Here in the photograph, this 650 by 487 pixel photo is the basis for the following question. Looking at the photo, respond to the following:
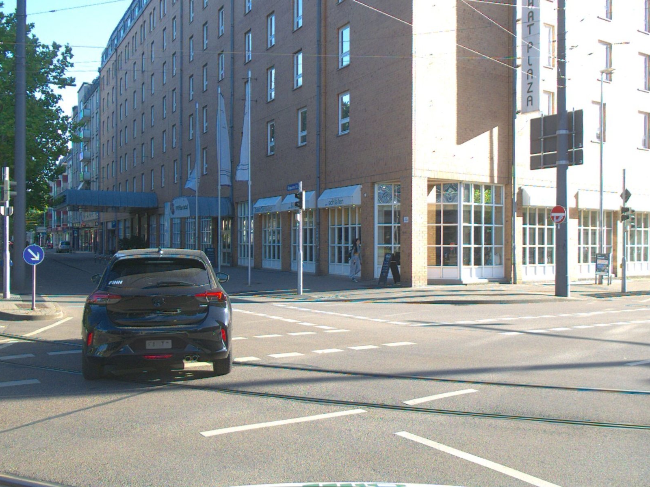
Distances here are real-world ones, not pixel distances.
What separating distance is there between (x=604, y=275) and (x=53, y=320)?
82.8ft

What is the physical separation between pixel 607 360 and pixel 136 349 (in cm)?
615

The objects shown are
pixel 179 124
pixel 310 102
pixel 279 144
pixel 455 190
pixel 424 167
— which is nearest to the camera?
pixel 424 167

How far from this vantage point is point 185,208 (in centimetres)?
3971

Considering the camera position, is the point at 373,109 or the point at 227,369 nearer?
the point at 227,369

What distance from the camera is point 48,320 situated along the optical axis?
1333 cm

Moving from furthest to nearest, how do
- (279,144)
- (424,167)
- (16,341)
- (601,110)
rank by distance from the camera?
(279,144) → (601,110) → (424,167) → (16,341)

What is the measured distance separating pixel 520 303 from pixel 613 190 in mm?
14433

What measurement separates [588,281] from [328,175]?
11.9 metres

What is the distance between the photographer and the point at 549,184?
28.3 m

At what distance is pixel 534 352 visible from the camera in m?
9.57

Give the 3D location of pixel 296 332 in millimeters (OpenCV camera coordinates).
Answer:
(-517, 1551, 11917)

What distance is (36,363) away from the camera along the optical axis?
894 cm

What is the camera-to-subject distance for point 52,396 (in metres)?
6.63

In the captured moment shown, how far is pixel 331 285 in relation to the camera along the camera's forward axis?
81.3ft

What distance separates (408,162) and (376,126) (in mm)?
2677

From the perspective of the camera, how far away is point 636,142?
32.3m

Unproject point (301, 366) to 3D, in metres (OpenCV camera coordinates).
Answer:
(-0.31, 1.53, 8.59)

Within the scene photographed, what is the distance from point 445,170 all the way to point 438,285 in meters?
4.19

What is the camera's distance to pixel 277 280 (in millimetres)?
28026

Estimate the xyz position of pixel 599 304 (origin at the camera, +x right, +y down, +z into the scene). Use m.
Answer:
(7.95, 1.68, 19.05)

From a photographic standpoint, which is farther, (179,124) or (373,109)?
(179,124)

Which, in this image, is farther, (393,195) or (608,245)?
(608,245)
